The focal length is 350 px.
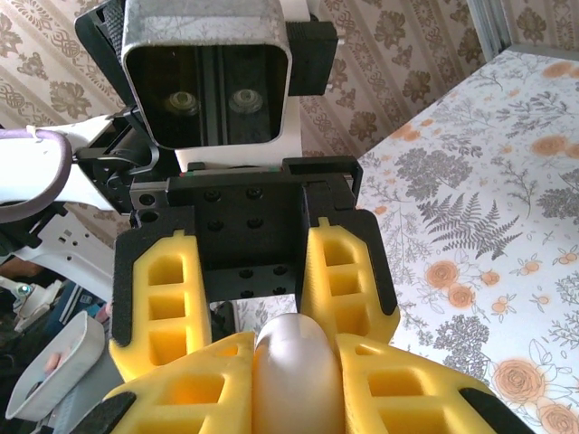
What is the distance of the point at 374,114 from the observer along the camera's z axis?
30.79 inches

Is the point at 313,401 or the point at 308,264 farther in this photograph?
the point at 308,264

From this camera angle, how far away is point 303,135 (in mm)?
774

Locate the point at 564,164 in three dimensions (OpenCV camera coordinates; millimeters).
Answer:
(352, -68, 452)

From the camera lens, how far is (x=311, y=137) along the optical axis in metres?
0.781

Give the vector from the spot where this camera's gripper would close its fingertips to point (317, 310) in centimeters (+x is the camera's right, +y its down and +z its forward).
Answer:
(0.7, -0.6, 1.8)

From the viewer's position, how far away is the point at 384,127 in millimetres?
802

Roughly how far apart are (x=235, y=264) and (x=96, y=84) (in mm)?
646

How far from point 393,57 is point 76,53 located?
60.2 cm

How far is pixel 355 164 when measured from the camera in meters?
0.154

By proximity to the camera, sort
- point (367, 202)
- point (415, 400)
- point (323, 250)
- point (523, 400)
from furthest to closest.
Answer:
point (367, 202)
point (523, 400)
point (323, 250)
point (415, 400)

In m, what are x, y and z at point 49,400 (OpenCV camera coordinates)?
(-0.543, 0.410, 0.781)

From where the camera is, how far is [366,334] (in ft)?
0.355

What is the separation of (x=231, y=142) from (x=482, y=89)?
684 mm

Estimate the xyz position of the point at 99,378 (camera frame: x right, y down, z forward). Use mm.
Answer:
(-421, 355, 766)

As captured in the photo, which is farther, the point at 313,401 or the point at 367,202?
the point at 367,202

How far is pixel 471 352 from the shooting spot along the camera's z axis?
0.372 meters

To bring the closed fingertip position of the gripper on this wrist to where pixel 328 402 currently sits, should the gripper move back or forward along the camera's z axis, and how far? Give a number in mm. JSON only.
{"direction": "back", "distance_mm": 21}

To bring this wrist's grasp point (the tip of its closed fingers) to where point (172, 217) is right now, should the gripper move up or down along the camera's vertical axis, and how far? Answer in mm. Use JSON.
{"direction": "up", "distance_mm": 35}

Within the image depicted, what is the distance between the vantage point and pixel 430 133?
658 millimetres

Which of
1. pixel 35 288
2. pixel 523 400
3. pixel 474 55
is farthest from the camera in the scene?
pixel 35 288

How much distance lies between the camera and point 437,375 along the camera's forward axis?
0.068 m

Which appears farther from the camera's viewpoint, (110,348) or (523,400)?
(523,400)

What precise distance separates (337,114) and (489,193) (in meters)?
0.378

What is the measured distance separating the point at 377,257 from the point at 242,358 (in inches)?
2.46

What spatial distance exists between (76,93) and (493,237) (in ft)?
2.382

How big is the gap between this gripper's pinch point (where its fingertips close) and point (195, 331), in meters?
0.031
